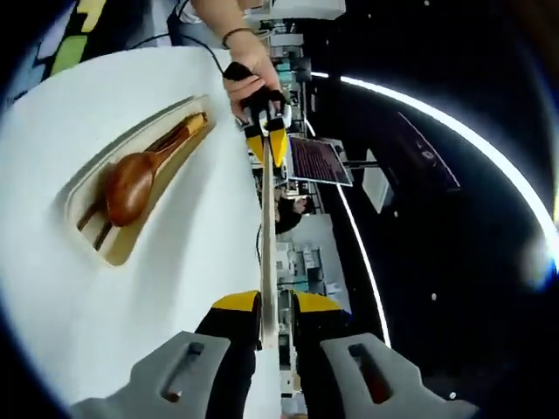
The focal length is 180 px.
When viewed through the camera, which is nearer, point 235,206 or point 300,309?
point 300,309

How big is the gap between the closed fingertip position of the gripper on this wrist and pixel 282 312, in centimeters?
470.9

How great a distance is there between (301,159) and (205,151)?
514mm

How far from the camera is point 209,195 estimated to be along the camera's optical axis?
268 mm

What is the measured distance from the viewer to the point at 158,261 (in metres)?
0.136

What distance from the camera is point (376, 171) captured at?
287.4 cm

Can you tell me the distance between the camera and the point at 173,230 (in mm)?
168

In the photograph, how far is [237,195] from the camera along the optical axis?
427 mm

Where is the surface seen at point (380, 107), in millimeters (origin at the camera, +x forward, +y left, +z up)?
(2668, -1928, 1905)

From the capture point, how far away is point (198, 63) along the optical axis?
20.0 cm

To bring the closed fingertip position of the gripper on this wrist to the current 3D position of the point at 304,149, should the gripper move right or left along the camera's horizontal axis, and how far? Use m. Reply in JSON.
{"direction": "right", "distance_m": 0.108}

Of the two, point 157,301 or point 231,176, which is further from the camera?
point 231,176

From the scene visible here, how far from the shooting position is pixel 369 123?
314.0 centimetres

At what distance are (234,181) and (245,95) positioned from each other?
0.221 metres

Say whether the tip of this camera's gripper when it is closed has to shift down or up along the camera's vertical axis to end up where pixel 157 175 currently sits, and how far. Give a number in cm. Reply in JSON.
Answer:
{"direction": "up", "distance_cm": 8.7}

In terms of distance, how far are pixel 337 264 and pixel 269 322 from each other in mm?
5502

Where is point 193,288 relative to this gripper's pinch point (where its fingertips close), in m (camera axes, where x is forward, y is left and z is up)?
(0.060, 0.110, -0.038)

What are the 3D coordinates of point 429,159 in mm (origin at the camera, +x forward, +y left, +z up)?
(584, -669, 222)

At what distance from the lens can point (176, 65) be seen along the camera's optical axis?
147 mm

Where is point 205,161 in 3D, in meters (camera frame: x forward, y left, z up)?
(0.259, 0.109, 0.072)

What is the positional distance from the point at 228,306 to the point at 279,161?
0.174 m

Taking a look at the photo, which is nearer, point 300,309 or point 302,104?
point 300,309

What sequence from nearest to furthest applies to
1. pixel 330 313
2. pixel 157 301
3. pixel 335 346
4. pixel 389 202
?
pixel 335 346 < pixel 330 313 < pixel 157 301 < pixel 389 202

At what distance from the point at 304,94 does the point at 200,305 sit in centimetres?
581.5

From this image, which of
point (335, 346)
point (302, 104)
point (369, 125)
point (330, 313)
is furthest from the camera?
point (302, 104)

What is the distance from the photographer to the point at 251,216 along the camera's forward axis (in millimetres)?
584

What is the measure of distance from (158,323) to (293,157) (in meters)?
0.695
